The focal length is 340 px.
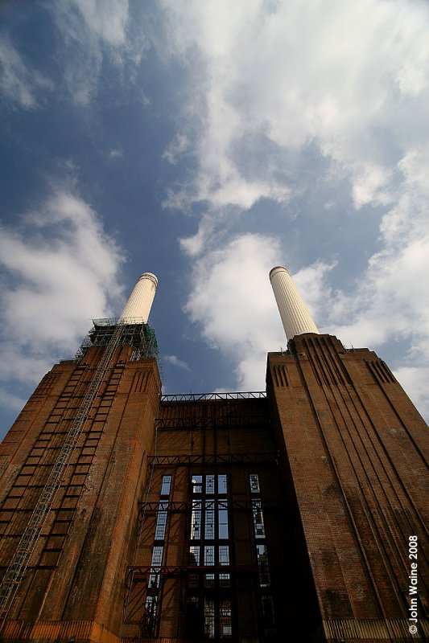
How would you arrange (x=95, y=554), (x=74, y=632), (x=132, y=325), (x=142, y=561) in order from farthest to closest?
(x=132, y=325)
(x=142, y=561)
(x=95, y=554)
(x=74, y=632)

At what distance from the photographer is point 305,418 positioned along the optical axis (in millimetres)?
27656

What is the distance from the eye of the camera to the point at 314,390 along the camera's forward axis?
2991cm

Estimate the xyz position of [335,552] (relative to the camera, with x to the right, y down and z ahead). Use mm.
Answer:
(6972, 13363, 19406)

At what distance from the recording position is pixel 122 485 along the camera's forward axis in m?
22.9

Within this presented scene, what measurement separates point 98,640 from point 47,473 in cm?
1086

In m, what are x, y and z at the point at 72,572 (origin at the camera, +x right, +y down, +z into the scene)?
(-7.96, 14.06, 18.78)

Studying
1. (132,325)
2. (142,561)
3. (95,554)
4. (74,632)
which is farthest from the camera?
(132,325)

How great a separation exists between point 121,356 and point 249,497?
58.9ft

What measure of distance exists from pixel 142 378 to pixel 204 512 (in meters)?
12.9

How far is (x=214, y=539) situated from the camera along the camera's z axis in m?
26.4

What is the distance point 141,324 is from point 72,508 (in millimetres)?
21507

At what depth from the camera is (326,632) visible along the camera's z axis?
16.4 metres

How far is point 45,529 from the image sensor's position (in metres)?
20.9

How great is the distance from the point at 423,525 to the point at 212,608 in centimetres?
1510

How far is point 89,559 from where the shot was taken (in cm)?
1936

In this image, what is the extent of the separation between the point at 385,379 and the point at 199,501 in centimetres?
1963

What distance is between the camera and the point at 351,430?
26328 millimetres

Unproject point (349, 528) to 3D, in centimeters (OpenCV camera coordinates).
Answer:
(825, 1265, 2052)

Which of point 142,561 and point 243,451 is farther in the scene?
point 243,451

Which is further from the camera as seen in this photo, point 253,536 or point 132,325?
point 132,325

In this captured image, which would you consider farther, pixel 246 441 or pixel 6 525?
pixel 246 441

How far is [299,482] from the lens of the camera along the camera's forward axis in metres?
23.1
